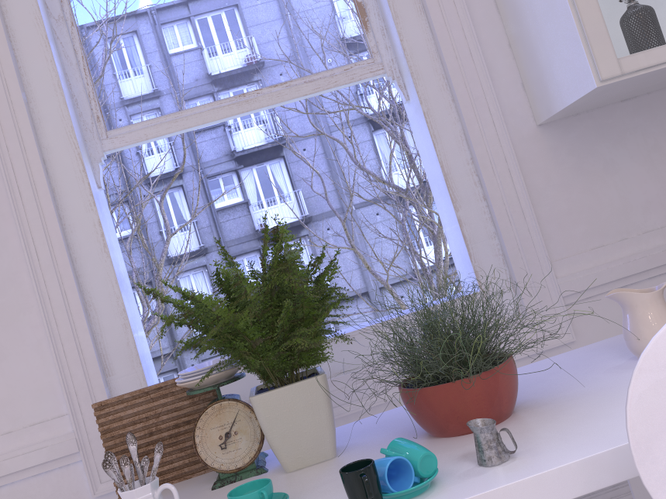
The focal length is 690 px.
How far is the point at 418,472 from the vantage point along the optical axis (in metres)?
1.07

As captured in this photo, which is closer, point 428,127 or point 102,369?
point 102,369

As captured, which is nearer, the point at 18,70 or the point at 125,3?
the point at 18,70

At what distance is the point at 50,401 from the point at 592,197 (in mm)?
1695

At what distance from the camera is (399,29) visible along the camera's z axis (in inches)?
83.5

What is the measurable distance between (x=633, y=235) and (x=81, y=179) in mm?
1662

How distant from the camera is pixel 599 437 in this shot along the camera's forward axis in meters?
1.08

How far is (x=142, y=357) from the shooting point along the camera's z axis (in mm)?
2014

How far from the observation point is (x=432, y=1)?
6.89ft

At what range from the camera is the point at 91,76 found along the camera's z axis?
2.13 metres

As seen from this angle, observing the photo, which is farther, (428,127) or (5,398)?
(428,127)

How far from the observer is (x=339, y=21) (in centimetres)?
222

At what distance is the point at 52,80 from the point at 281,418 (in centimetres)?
127

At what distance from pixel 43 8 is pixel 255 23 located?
650mm

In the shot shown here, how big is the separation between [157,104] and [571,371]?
1438mm

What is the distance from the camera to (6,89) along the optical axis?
1.96 meters

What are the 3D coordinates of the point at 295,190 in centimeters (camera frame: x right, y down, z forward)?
(-29, -47, 539)

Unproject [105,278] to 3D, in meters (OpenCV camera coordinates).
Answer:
(-0.66, 0.08, 1.99)

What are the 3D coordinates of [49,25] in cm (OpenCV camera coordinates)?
(-88, -69, 209)

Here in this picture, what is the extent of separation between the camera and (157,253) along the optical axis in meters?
5.26

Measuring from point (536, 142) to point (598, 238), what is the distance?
0.35 meters

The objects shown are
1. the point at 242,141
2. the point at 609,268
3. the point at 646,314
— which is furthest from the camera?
the point at 242,141

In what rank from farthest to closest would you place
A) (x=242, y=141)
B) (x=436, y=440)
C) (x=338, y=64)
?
(x=242, y=141) → (x=338, y=64) → (x=436, y=440)
